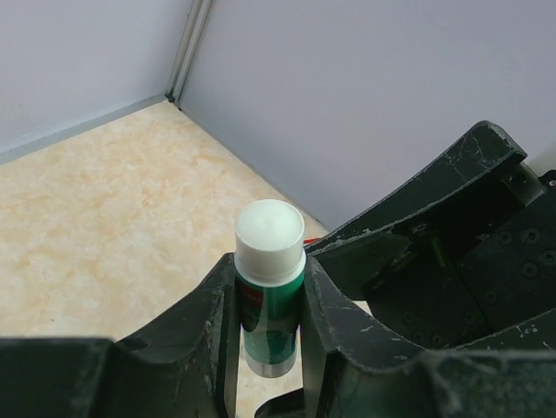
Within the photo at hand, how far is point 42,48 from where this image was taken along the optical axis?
578 millimetres

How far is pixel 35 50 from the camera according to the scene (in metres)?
0.57

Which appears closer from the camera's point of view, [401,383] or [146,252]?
[401,383]

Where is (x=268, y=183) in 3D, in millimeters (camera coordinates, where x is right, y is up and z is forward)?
(-20, 52, 850)

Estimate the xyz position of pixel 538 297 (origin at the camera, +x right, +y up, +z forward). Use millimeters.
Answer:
(92, -31, 148)

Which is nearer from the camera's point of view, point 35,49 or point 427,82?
point 35,49

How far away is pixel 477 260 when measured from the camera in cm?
16.7

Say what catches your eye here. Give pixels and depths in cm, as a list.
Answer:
- green glue stick (270, 300): 11.6 cm

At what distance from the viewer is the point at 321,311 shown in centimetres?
9.5

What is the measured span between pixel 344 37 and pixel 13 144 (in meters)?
0.56

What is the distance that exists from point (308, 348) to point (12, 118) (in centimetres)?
67.1

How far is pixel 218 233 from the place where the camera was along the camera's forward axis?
0.71 metres

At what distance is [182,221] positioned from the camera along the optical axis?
0.69m

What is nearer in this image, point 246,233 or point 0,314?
point 246,233

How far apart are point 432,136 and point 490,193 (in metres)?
0.59

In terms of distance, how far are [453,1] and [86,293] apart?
658mm

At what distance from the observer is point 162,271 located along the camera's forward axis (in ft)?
2.02

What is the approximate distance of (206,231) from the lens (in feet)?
2.30
